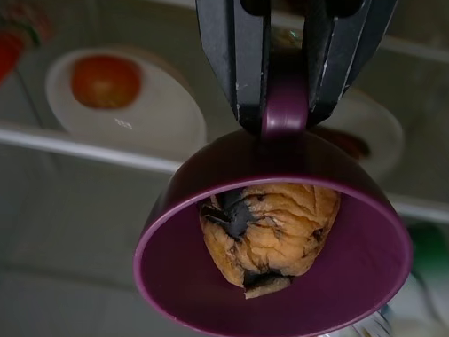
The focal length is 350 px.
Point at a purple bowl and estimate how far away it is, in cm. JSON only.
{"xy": [361, 268], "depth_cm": 13.8}
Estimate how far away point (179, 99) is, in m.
0.31
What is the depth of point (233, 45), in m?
0.07
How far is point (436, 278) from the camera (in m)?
0.17
